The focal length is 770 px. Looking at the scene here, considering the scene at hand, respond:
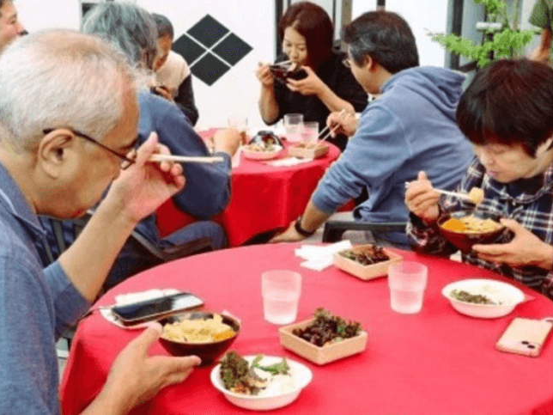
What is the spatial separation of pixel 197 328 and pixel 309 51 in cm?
313

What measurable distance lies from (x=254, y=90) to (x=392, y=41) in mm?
3719

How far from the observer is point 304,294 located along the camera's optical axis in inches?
76.4

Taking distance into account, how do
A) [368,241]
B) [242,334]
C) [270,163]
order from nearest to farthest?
1. [242,334]
2. [368,241]
3. [270,163]

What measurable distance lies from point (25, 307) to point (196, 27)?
568cm

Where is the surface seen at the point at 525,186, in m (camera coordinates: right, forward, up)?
(0.70, 2.16, 0.06)

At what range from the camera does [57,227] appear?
8.48 feet

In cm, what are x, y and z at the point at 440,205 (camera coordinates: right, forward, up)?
(49, 230, 1)

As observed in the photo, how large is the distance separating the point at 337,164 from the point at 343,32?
65 cm

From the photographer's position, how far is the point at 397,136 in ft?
9.42

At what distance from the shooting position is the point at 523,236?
2.01 meters

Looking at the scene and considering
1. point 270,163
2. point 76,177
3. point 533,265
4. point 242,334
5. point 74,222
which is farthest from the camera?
point 270,163

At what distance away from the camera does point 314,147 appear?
379 centimetres

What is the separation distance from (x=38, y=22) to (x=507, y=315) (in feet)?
17.6

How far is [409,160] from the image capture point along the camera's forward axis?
9.55 feet

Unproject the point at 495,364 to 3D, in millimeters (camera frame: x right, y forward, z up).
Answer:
(450, 1576, -322)

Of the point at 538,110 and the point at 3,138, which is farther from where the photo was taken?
the point at 538,110

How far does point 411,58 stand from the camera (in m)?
3.13

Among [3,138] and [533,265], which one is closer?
[3,138]

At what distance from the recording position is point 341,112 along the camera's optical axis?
4129mm

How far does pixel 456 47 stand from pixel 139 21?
3900 mm

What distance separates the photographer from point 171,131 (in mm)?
2668

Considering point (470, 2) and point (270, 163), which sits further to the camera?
point (470, 2)
